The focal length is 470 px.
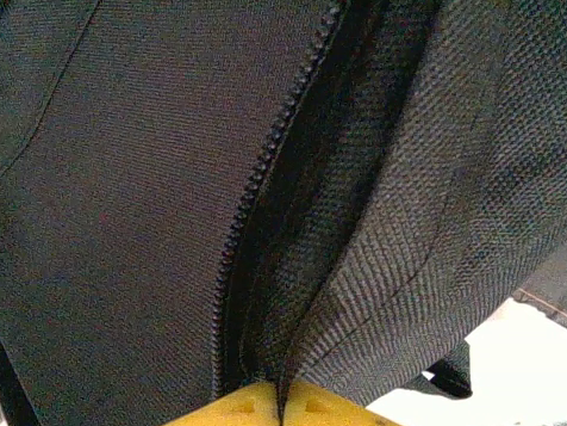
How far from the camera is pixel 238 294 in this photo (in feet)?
0.30

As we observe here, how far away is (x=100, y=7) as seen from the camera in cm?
17.8

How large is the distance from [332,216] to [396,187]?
0.01 metres

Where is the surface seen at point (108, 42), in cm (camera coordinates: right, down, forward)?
(-6.5, -6.4, 17.6)

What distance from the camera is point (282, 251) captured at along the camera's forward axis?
87 millimetres

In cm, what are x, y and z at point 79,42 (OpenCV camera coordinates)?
(-8.0, -6.7, 18.5)

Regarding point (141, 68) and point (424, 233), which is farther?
point (141, 68)

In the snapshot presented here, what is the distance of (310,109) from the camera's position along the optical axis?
80 mm

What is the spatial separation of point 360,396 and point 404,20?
0.276 ft

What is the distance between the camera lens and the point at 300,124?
0.08 m

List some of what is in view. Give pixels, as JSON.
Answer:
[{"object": "zipper", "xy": [250, 201]}]

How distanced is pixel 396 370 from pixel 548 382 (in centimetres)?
13.3

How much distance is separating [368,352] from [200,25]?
114mm

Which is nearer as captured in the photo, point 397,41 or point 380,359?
point 397,41

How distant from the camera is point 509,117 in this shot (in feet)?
0.30

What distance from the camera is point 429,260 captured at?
0.303ft

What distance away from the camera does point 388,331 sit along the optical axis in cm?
10.0
